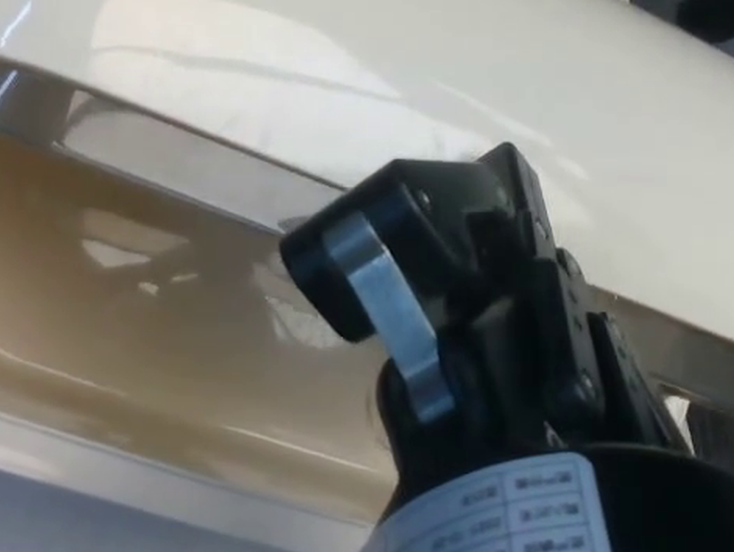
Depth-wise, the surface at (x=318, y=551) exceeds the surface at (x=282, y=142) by thirteen centimetres.
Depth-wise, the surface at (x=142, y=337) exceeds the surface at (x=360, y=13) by twenty-three centimetres.
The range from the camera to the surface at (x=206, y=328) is fifty centimetres.
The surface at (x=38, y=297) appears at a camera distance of forty-seven centimetres.
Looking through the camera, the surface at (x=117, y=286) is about forty-nine centimetres away.
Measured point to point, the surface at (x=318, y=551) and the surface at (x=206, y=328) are sixteen centimetres apart.
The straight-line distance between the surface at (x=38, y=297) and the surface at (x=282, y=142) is twenty-seven centimetres.
